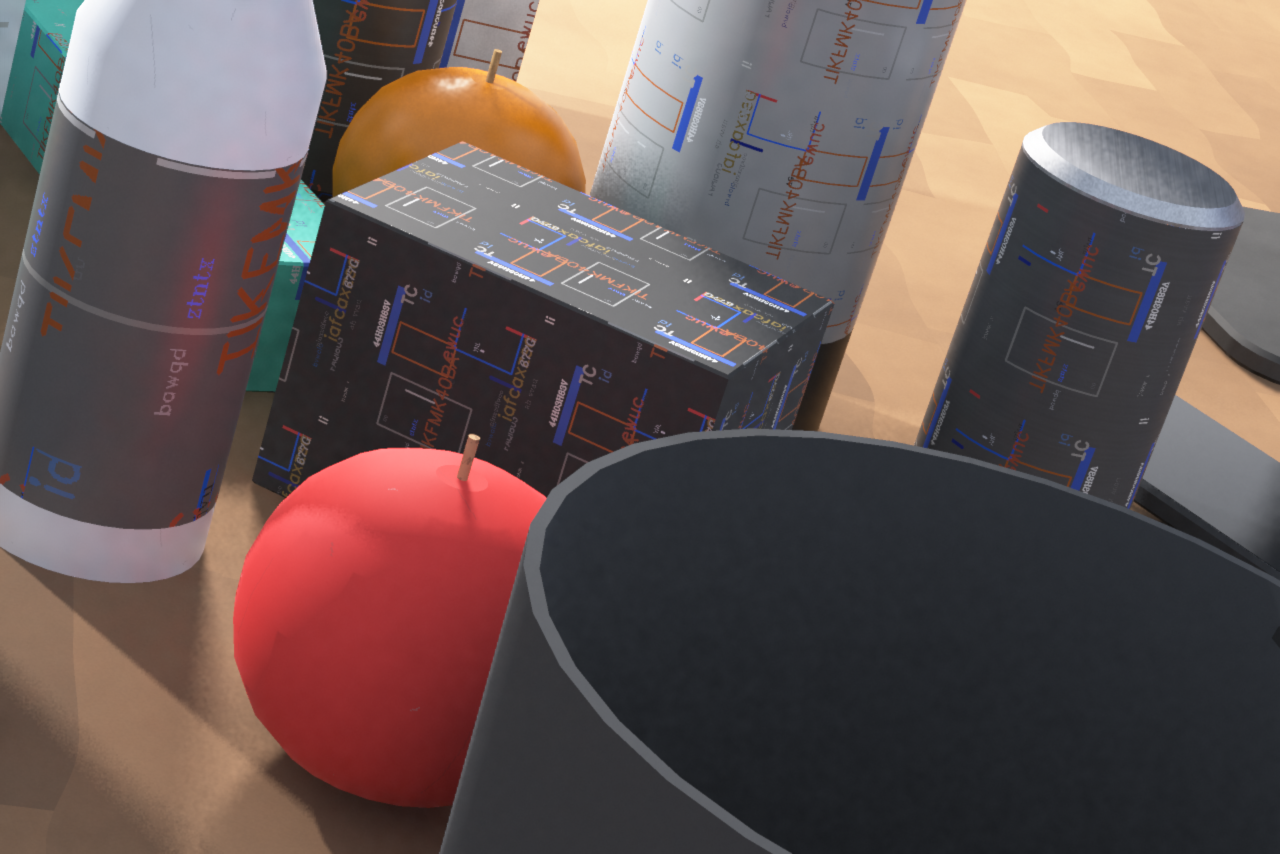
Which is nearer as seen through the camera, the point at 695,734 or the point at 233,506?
the point at 695,734

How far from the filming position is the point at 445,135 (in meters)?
0.917

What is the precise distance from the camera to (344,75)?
38.85 inches

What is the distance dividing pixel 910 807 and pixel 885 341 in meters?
0.372

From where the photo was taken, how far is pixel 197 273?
2.344 ft

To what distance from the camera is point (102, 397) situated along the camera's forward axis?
0.724 meters

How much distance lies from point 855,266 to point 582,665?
0.966 ft

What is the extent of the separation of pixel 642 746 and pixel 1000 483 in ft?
0.574

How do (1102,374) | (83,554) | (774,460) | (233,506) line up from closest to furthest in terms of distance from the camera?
(774,460)
(83,554)
(233,506)
(1102,374)

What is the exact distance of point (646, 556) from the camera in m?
0.635

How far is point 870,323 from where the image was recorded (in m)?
1.056

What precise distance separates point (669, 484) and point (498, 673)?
8.2 cm

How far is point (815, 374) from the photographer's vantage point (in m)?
0.917

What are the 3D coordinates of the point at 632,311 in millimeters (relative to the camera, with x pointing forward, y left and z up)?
(773, 2, 29)

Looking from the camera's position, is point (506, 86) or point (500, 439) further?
point (506, 86)

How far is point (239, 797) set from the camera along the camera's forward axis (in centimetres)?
67.7

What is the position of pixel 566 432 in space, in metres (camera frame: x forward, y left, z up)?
(0.774, 0.018, -0.001)
